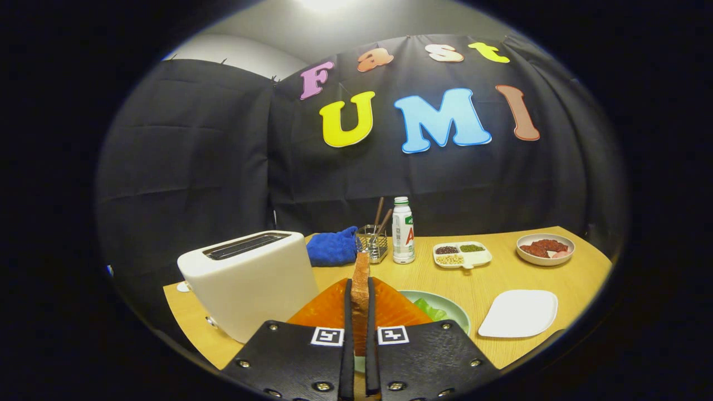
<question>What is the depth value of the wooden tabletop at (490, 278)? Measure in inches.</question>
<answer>11.9 inches</answer>
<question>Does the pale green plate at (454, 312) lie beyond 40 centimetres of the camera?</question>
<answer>no</answer>
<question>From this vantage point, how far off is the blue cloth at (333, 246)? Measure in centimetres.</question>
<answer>52.8 centimetres</answer>
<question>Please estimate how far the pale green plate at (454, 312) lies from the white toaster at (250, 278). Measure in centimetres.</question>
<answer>29.9 centimetres</answer>
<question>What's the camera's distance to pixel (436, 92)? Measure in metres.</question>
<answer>0.565 metres</answer>
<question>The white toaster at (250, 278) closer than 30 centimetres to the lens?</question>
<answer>yes</answer>
